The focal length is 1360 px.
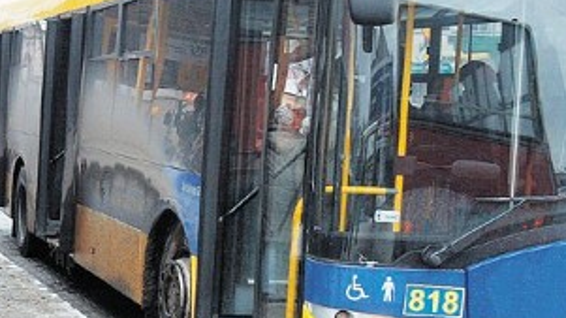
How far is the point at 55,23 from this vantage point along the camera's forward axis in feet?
41.6

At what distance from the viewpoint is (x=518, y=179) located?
6.11m

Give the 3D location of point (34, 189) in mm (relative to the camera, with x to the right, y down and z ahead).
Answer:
(-2430, 294, 13325)

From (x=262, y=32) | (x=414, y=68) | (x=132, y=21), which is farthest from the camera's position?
(x=132, y=21)

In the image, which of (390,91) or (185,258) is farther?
(185,258)

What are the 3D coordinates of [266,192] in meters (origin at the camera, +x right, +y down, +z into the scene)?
(-0.09, 0.18, 7.21)

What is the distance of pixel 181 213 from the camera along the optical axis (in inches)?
333

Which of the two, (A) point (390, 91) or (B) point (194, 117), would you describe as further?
(B) point (194, 117)

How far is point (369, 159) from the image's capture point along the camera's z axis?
6.08 meters

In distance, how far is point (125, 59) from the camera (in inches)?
400

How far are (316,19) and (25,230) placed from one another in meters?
8.58

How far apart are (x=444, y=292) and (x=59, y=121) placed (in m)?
7.04

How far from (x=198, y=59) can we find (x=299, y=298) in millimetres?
2307

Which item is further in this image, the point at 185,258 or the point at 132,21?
the point at 132,21

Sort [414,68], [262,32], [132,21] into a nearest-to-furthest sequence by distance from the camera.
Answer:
[414,68], [262,32], [132,21]

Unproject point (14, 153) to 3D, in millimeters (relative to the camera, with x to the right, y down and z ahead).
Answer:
(-2921, -61, 14788)

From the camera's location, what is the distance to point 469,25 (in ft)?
20.1

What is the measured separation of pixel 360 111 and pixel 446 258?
2.48ft

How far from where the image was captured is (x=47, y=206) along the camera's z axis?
508 inches

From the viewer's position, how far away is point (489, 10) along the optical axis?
6153mm

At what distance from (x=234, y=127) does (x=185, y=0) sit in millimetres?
1411

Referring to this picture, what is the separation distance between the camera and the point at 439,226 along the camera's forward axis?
608 cm

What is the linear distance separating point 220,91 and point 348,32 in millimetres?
1757
